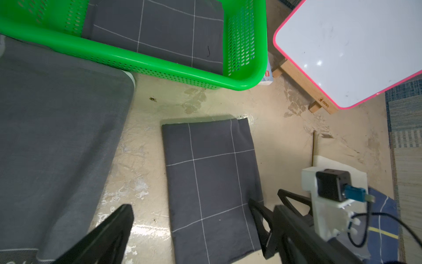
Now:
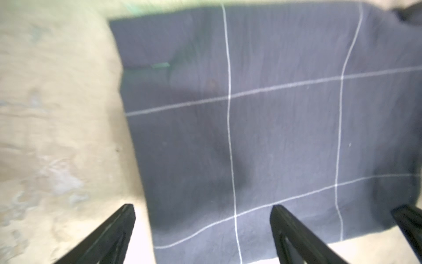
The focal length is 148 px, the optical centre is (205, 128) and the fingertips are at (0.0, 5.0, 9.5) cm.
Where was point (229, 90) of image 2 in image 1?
[193, 157]
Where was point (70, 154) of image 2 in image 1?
[146, 172]
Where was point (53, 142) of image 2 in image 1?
[141, 166]
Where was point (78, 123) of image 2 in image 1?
[153, 160]
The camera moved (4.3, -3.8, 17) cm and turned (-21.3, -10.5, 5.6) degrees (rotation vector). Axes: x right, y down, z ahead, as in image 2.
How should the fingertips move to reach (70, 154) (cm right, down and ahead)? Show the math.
In image 1: (146, 172)
Lens distortion: small
Corrected for the turn = (146, 172) rotated by (21.3, 10.5, -5.6) degrees = (179, 119)
Shift in x = 179 - 70 = 109 px
Pixels from centre = 179 - 205 = -26 px
Depth = (focal length × move right - pixels from centre × move ahead) / shift = (148 × 4.3 - (-26) × 17) / 109 = (636.4 - (-442)) / 109 = 1078.4 / 109 = 9.9 cm
Right of the camera ≈ -9.1 cm
Down from the camera ≈ 1.6 cm
From the fingertips = (right, down, depth) - fingertips = (-9.1, 1.6, 9.9) - (0.0, 5.0, 9.5) = (-9.1, -3.4, 0.4) cm
Would the fingertips close on that exact spot? no
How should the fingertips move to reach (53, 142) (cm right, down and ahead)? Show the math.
In image 1: (141, 166)
Lens distortion: small
Corrected for the turn = (141, 166) rotated by (21.3, 10.5, -5.6) degrees = (174, 114)
Shift in x = 174 - 53 = 121 px
Pixels from centre = 174 - 205 = -31 px
Depth = (focal length × move right - pixels from centre × move ahead) / shift = (148 × 4.3 - (-31) × 17) / 121 = (636.4 - (-527)) / 121 = 1163.4 / 121 = 9.6 cm
Right of the camera = (x - centre x) × depth / focal length = (53 - 205) × 9.6 / 148 = -9.9 cm
Down from the camera = (y - centre y) × depth / focal length = (142 - 128) × 9.6 / 148 = 0.9 cm
From the fingertips = (right, down, depth) - fingertips = (-9.9, 0.9, 9.6) - (0.0, 5.0, 9.5) = (-9.9, -4.1, 0.1) cm
Would the fingertips close on that exact spot? no
